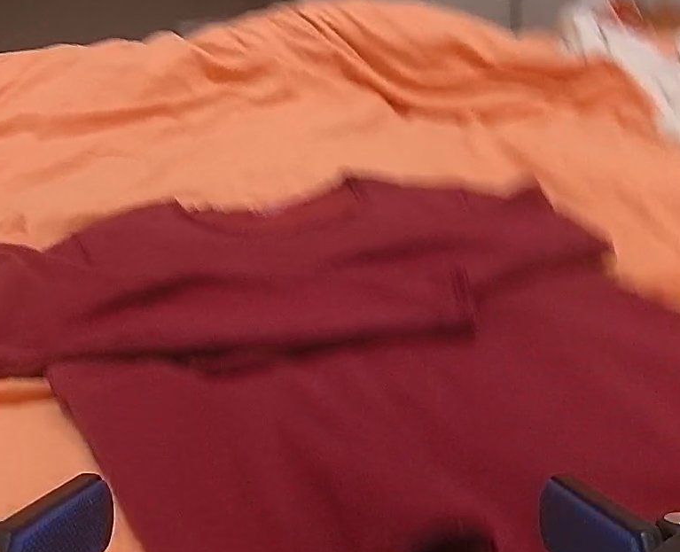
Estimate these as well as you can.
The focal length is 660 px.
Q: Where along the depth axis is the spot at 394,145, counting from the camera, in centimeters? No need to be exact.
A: 80
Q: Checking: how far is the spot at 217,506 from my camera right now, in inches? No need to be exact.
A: 9
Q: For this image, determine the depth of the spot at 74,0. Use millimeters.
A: 1745
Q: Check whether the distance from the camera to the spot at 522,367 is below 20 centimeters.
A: No.
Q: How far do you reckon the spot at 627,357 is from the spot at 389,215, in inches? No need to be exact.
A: 12
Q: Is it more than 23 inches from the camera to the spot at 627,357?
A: No.
